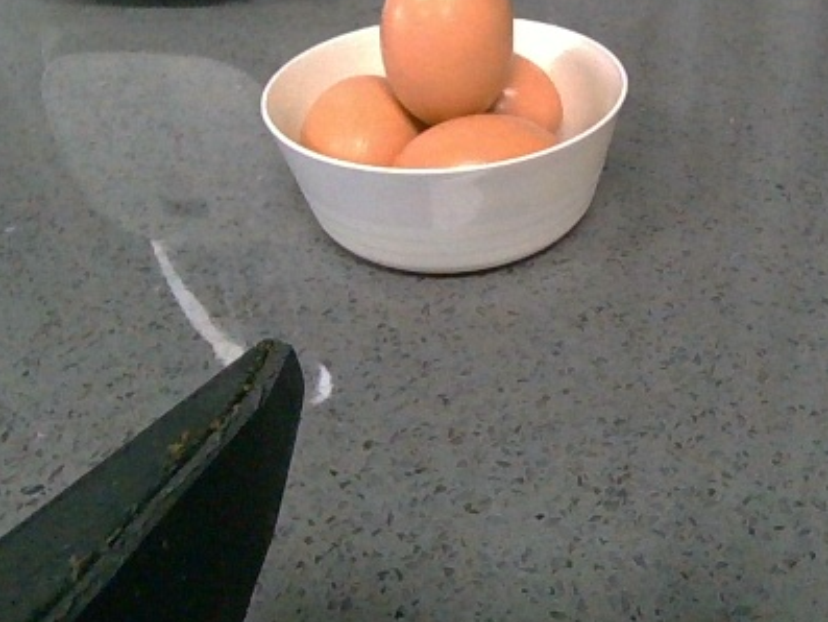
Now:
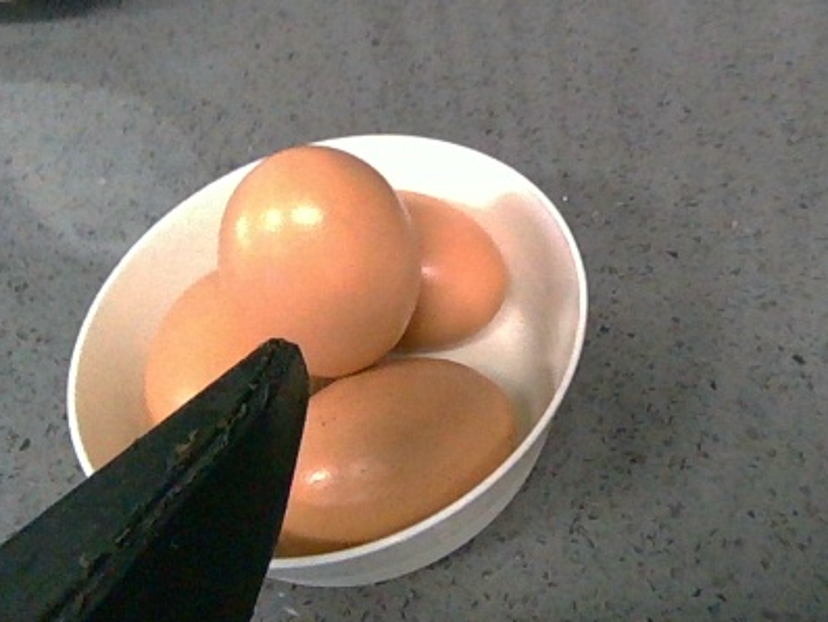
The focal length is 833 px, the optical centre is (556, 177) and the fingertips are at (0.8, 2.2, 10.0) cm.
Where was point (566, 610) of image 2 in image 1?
[604, 296]
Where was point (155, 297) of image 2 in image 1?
[311, 91]
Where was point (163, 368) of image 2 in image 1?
[319, 122]
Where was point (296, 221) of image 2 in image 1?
out of view
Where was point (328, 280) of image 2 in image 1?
[458, 36]
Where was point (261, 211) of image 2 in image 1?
out of view
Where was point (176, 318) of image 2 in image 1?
[329, 96]
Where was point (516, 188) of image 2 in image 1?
[575, 44]
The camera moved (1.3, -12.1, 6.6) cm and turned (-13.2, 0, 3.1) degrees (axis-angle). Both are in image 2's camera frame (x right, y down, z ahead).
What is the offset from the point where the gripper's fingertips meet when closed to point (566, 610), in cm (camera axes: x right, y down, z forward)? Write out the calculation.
Match in image 1: (604, 296)
Lens distortion: small
Corrected for the turn = (604, 296) rotated by (13.2, 0, -3.1) degrees = (605, 100)
Disparity in y = 100 - 610 = -510 px
Pixels from centre = 100 - 177 = -77 px
Depth = (focal length * move down - pixels from centre * move ahead) / disparity = (833 * (-12.1) - (-77) * 6.6) / (-510) = (-10079.3 - (-508.2)) / (-510) = -9571.1 / (-510) = 18.8 cm
Right of the camera = (x - centre x) * depth / focal length = (566 - 556) * 18.8 / 833 = 0.2 cm
Down from the camera = (y - centre y) * depth / focal length = (610 - 177) * 18.8 / 833 = 9.8 cm
From the fingertips = (right, down, depth) - fingertips = (0.2, 9.8, 18.8) - (0.8, 2.2, 10.0) = (-0.6, 7.6, 8.8) cm
If I closed now, would that point be between the fingertips? no
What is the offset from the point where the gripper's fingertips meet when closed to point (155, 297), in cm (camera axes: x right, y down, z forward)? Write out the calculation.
Match in image 1: (311, 91)
Lens distortion: small
Corrected for the turn = (311, 91) rotated by (13.2, 0, -3.1) degrees = (289, -97)
Disparity in y = -97 - 297 = -394 px
Pixels from centre = -97 - 177 = -274 px
Depth = (focal length * move down - pixels from centre * move ahead) / disparity = (833 * (-12.1) - (-274) * 6.6) / (-394) = (-10079.3 - (-1808.4)) / (-394) = -8270.9 / (-394) = 21.0 cm
Right of the camera = (x - centre x) * depth / focal length = (155 - 556) * 21.0 / 833 = -10.1 cm
Down from the camera = (y - centre y) * depth / focal length = (297 - 177) * 21.0 / 833 = 3.0 cm
From the fingertips = (right, down, depth) - fingertips = (-10.1, 3.0, 21.0) - (0.8, 2.2, 10.0) = (-10.9, 0.8, 11.0) cm
If I closed now, would that point be between the fingertips? no
